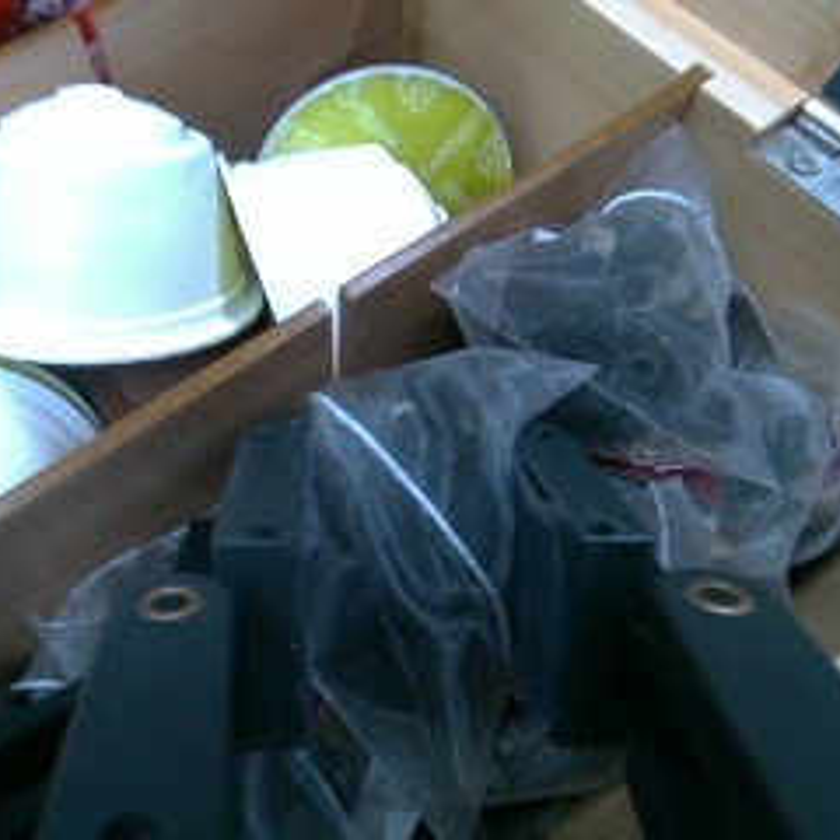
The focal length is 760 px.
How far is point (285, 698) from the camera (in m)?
0.068
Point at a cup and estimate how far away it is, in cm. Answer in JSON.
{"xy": [103, 285], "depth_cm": 11.3}
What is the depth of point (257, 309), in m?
0.124
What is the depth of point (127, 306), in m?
0.114
